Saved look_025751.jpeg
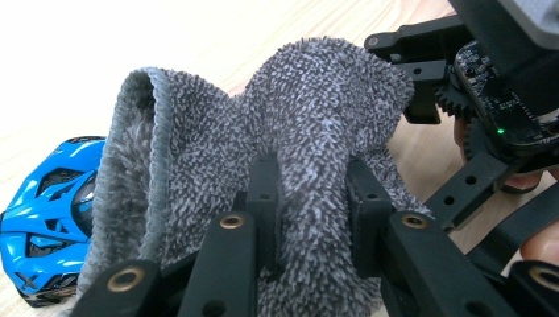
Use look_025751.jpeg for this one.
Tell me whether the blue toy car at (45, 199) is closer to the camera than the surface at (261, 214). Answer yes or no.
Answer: no
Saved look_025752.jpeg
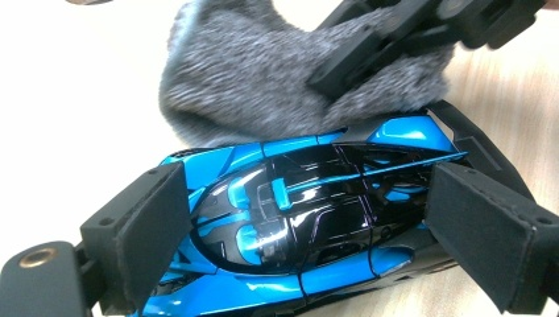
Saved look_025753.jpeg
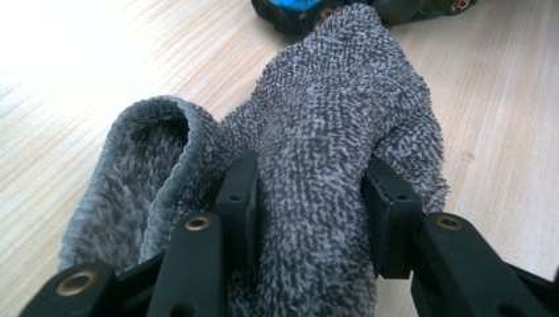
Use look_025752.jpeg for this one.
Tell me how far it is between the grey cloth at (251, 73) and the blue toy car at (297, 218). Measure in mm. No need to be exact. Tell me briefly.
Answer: Close to 65 millimetres.
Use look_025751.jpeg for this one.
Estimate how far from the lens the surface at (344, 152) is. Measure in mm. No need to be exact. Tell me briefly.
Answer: The depth is 77 millimetres.
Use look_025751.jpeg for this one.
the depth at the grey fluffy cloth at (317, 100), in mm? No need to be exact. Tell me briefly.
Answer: Depth: 82 millimetres.
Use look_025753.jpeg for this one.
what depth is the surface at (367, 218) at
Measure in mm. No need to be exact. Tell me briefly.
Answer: Around 80 millimetres.
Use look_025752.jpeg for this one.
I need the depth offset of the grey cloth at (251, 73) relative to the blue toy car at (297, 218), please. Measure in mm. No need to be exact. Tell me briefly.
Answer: Roughly 28 millimetres farther from the camera.
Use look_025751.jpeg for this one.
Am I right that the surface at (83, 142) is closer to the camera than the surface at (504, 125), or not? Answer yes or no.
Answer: no
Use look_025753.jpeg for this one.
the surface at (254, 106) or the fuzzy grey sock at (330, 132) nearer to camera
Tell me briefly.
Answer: It's the fuzzy grey sock at (330, 132).
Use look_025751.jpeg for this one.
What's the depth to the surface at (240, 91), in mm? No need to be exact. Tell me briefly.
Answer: That's 190 millimetres.
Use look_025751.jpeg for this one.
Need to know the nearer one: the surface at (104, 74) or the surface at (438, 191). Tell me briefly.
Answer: The surface at (438, 191) sits closer.
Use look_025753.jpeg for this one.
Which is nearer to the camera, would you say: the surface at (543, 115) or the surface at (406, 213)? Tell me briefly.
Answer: The nearer one is the surface at (406, 213).
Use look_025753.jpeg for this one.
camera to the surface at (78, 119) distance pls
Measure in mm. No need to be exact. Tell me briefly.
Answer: That's 141 millimetres.
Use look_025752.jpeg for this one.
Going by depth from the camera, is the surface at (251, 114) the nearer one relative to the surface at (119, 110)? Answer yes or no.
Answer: yes
